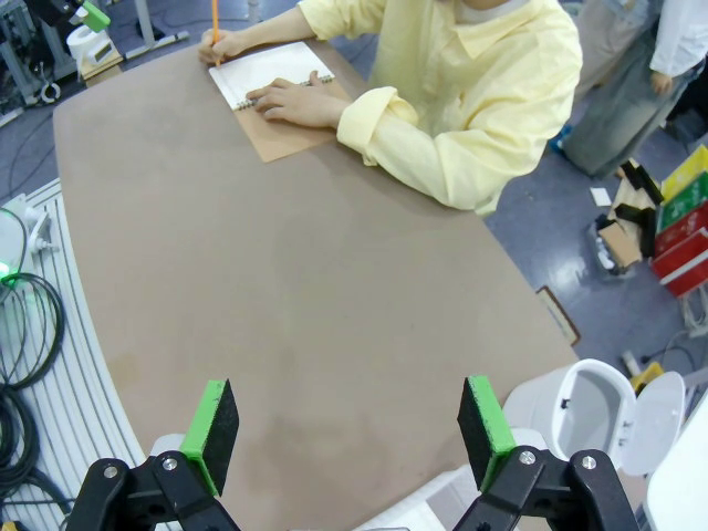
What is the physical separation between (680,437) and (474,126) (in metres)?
0.684

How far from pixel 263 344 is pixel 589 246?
1854mm

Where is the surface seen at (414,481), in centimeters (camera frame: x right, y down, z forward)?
(7.4, 25.6, 45.3)

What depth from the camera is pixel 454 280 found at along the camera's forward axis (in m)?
0.573

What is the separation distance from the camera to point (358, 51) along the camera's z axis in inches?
80.54

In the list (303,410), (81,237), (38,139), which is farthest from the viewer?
(38,139)

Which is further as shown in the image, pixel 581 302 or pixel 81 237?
pixel 581 302

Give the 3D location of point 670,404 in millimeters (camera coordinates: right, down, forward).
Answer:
(331, 134, 313)

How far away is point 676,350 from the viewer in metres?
1.629

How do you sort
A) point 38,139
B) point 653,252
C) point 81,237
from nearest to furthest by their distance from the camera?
point 81,237
point 38,139
point 653,252

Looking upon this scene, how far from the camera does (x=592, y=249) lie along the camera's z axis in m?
1.793

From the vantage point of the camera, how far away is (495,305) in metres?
0.566

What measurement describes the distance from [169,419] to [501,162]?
0.581m

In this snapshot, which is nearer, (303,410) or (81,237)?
(303,410)

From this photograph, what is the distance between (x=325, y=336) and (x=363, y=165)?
28.8 centimetres

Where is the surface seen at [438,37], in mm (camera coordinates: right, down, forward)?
(149, -428, 620)

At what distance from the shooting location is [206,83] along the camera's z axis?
670 mm

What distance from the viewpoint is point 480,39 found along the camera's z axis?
55.6 centimetres

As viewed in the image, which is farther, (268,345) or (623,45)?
(623,45)

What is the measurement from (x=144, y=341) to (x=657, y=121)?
84.66 inches

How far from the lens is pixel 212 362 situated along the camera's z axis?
478 millimetres

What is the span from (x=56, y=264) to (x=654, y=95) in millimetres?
2156

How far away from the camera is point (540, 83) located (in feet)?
1.666
